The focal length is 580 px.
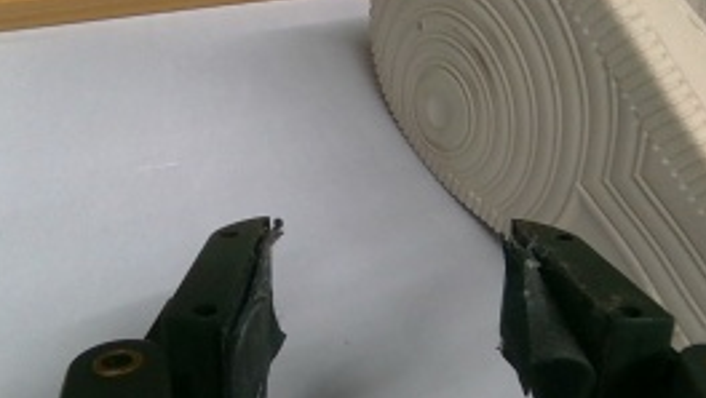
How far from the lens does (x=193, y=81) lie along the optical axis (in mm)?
168

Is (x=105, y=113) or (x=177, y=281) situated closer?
(x=177, y=281)

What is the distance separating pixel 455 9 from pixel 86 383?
0.115 meters

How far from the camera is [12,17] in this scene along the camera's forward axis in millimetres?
161

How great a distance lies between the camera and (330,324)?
133 mm

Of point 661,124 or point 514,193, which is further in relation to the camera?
point 514,193

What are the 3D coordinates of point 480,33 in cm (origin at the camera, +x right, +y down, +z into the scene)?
(2.9, -3.8, 13.6)

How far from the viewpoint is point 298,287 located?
5.37 inches

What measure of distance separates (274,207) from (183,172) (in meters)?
0.025

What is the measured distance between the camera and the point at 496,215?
149 millimetres

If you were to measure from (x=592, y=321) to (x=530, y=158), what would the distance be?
0.064 metres

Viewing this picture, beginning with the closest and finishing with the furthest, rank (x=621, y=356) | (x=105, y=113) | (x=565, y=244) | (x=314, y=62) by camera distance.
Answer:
(x=621, y=356)
(x=565, y=244)
(x=105, y=113)
(x=314, y=62)

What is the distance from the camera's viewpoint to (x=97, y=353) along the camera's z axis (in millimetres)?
66

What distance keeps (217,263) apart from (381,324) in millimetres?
63

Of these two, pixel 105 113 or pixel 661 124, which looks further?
pixel 105 113

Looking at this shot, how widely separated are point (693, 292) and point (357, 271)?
72mm

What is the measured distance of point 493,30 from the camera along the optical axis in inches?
5.19

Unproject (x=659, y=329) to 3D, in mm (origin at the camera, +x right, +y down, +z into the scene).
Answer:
(38, 16, 71)

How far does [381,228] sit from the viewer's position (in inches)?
6.01

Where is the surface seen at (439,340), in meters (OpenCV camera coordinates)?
(0.021, 0.034, 0.137)

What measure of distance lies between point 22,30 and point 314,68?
0.084m

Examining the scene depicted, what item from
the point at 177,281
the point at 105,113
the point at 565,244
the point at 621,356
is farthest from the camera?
the point at 105,113

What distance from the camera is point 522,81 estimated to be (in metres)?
0.129
